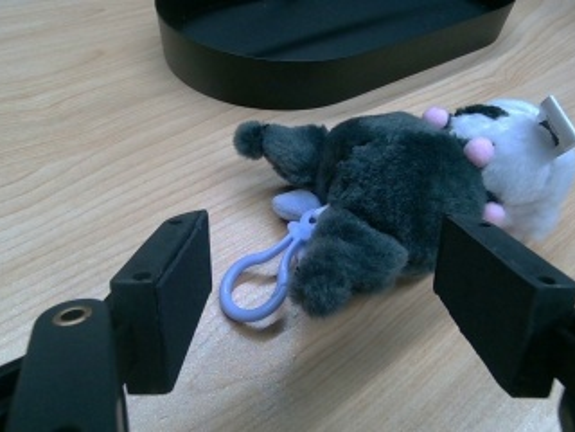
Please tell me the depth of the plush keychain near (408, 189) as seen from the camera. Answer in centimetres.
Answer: ~12.9 centimetres
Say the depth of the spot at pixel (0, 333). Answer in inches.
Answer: ~5.2 inches
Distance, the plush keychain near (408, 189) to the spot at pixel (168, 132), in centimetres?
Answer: ~13.4 centimetres
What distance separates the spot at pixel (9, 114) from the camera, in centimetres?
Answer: ~20.6 centimetres
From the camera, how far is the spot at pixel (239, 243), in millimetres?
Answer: ~164 millimetres
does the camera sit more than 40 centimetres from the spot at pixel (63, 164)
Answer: No
